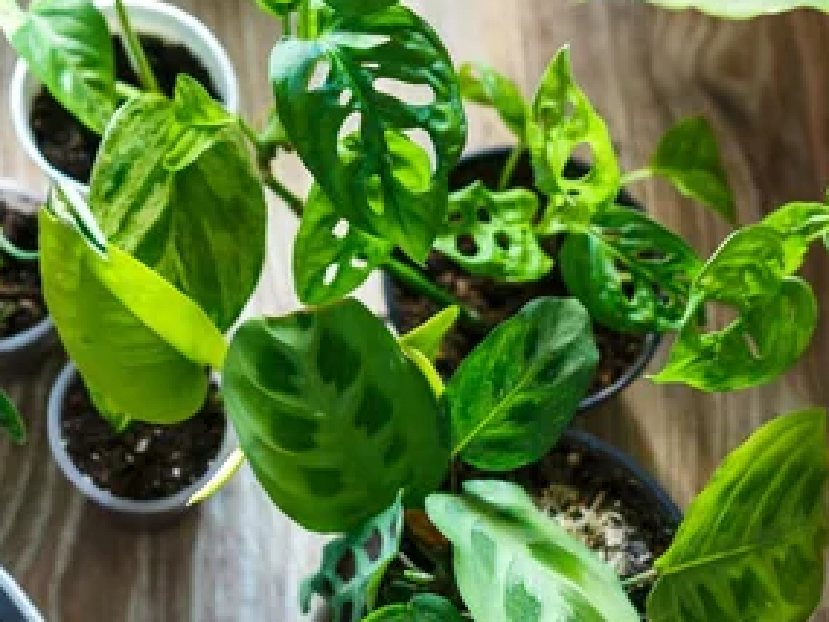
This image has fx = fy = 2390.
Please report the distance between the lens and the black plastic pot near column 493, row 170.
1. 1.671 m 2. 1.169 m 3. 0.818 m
3
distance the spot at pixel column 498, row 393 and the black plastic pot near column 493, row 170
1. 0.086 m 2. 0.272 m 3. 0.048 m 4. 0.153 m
4
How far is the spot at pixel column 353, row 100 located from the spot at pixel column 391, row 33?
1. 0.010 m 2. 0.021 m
2
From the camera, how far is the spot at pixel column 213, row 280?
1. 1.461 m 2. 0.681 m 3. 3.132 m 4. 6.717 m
2
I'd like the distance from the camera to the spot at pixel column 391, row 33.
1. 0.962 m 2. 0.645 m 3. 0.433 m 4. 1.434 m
2
